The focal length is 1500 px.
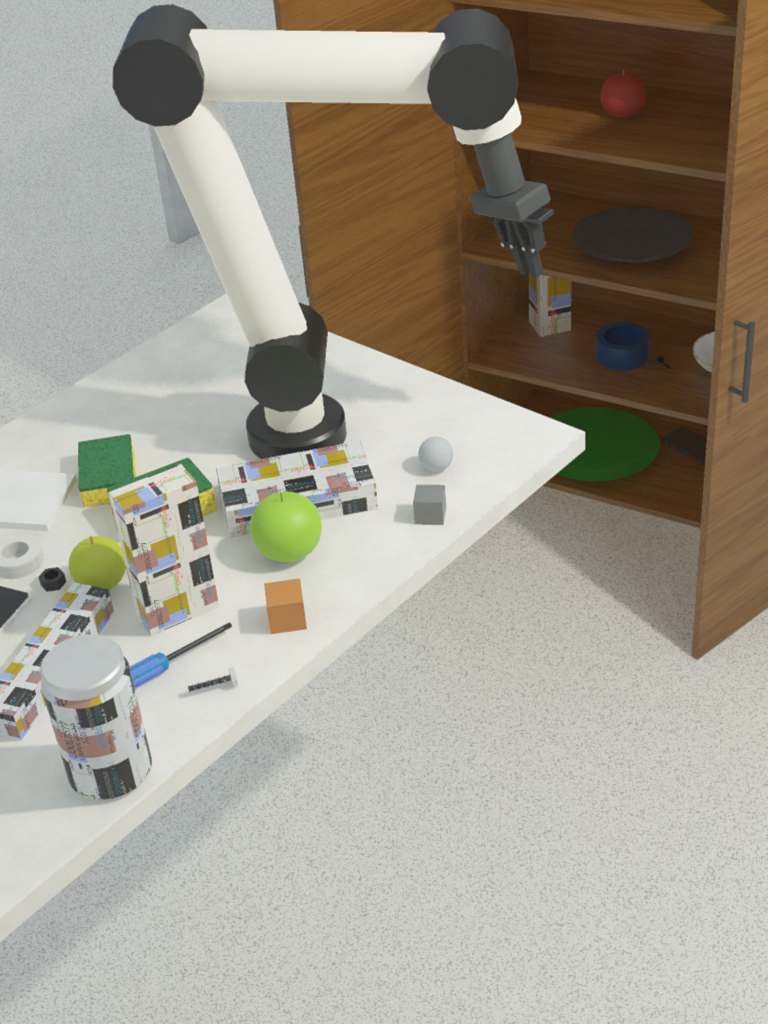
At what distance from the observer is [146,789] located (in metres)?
1.45

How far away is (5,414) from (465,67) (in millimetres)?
2130

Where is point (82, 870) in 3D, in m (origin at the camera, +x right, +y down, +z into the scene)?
(-0.284, 0.337, 1.411)

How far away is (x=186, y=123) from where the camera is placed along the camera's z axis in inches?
63.30

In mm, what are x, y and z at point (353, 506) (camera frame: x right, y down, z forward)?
(-36, -6, 1764)

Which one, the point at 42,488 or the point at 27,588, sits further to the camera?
the point at 42,488

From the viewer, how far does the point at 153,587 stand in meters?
1.59

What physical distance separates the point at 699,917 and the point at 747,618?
2.163 feet

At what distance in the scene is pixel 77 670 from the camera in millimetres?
1371

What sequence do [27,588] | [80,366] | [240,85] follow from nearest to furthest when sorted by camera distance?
[240,85] → [27,588] → [80,366]

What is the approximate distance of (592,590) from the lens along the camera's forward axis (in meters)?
2.82

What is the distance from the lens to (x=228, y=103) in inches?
189.03

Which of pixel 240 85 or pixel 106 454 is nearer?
pixel 240 85

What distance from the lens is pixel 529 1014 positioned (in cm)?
211.7

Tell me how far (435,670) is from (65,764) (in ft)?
4.30

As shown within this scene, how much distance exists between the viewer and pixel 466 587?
2.85 metres

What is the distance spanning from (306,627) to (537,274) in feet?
1.62

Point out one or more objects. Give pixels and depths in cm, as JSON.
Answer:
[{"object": "nut", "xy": [52, 579], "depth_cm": 169.4}, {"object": "box", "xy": [303, 474], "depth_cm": 177.3}]
